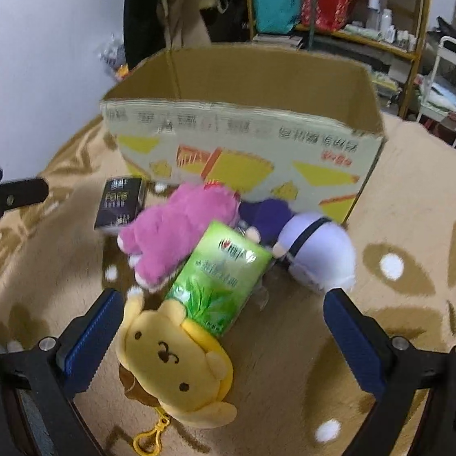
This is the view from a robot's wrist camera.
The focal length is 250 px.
### If the purple doll drifted to the right in the image and the yellow dog plush at pixel [172, 361] didn't move, would the two get closer horizontally?
No

### Suppose wrapping paper unrolled sideways across the frame reached the purple doll first and the yellow dog plush at pixel [172, 361] second. Which edge, right or left, did it start at?
Right

### Counting pixel rows from the top of the image, which of the green tissue pack or the yellow dog plush at pixel [172, 361] has the higher row index?
The yellow dog plush

